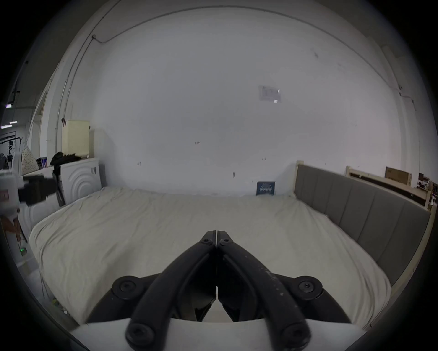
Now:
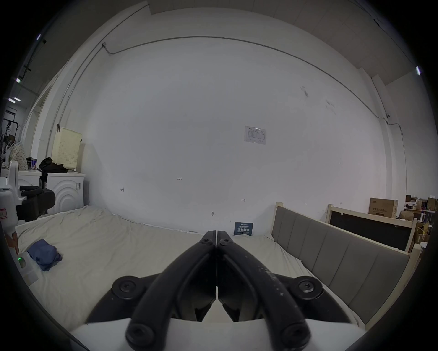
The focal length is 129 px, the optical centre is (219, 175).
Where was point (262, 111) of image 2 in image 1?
[274, 71]
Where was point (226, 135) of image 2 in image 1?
[240, 95]
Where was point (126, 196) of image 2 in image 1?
[144, 169]
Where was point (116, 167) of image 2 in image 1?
[130, 143]
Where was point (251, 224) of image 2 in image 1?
[273, 183]
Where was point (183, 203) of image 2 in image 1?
[203, 166]
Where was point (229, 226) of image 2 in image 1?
[251, 186]
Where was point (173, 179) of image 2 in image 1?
[191, 143]
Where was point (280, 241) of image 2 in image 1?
[303, 199]
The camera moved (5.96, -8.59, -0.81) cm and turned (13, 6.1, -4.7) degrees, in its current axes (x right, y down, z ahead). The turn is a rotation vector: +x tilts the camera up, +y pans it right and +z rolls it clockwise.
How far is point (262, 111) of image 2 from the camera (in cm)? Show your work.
In image 1: (274, 71)
Lens distortion: too large to triangulate
Depth ≈ 121.1 cm
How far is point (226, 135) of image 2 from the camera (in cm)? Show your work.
In image 1: (240, 95)
Lens distortion: too large to triangulate
Depth ≈ 118.1 cm
